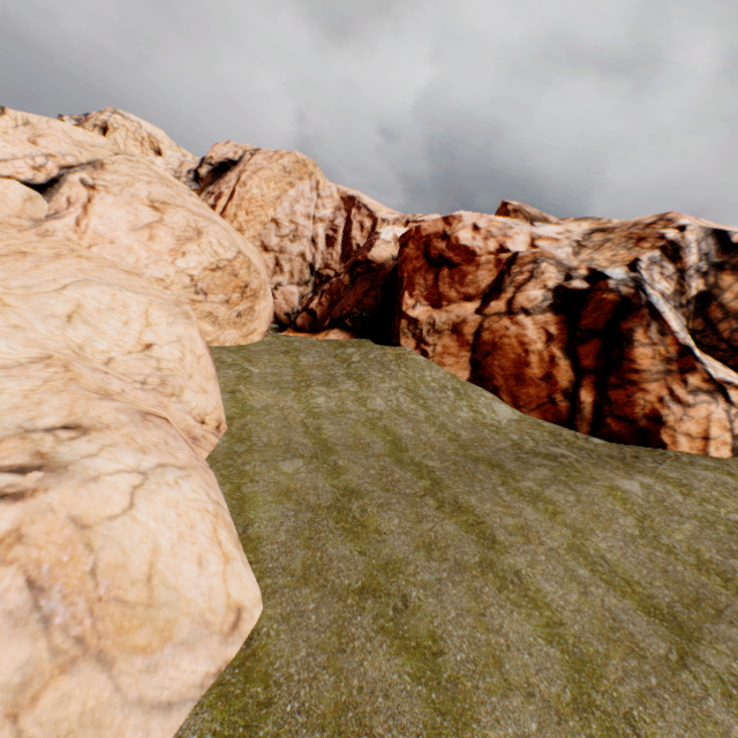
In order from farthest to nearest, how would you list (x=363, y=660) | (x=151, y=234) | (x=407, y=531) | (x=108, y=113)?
(x=108, y=113) > (x=151, y=234) > (x=407, y=531) > (x=363, y=660)

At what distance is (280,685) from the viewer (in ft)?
19.8

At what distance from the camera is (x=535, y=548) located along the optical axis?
1025 centimetres

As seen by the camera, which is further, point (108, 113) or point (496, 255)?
point (108, 113)

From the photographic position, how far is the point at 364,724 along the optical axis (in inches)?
223

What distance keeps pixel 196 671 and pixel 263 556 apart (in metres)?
2.83

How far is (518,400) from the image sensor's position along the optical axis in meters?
22.2

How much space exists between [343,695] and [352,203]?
184 feet

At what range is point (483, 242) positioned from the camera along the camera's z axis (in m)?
26.1

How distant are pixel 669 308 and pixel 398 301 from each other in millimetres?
16855

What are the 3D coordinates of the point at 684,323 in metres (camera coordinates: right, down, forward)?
(17.45, -2.52, 20.42)

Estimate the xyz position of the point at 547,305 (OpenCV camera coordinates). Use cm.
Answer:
(1055, -379, 2186)

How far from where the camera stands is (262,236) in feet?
189

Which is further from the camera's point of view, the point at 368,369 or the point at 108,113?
the point at 108,113

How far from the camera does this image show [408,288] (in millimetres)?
28547

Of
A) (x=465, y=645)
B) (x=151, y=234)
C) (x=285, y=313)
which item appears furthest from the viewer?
(x=285, y=313)

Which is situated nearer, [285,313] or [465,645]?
[465,645]

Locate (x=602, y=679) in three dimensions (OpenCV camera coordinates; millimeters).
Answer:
(4506, 5997, 7121)

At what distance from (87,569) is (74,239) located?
22.7 m

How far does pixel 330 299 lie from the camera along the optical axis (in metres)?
37.7

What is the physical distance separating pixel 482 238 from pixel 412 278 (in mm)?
5856

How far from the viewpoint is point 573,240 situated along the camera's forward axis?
24906mm

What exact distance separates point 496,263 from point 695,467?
15469 millimetres
